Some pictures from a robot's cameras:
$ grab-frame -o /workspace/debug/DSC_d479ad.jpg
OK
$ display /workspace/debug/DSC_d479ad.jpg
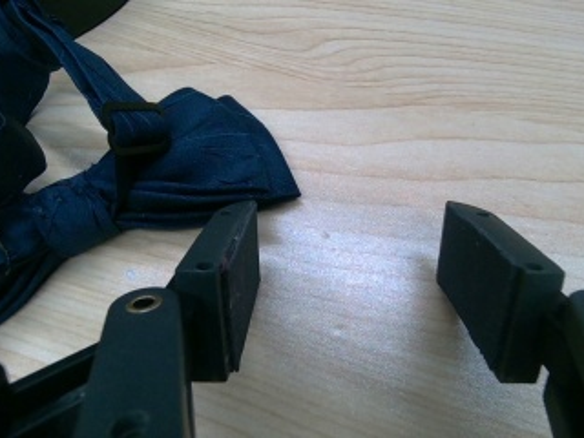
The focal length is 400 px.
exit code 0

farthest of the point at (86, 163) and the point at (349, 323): The point at (86, 163)
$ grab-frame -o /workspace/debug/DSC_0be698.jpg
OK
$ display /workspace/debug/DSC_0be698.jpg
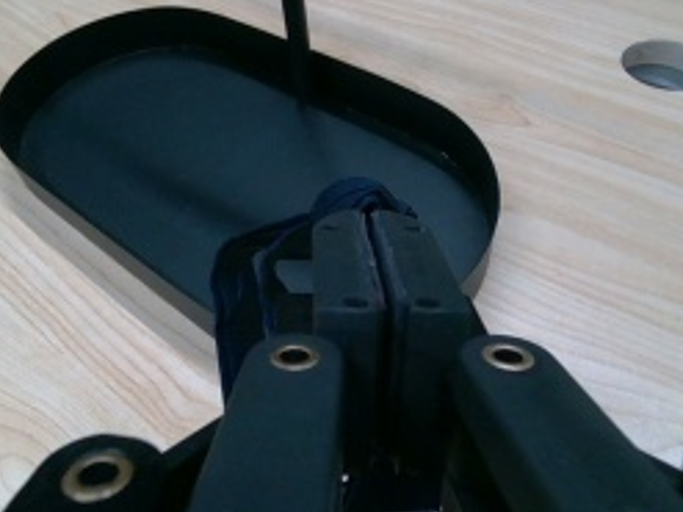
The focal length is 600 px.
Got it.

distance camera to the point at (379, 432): 3.4 in
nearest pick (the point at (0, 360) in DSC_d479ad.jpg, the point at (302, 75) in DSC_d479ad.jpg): The point at (0, 360) in DSC_d479ad.jpg
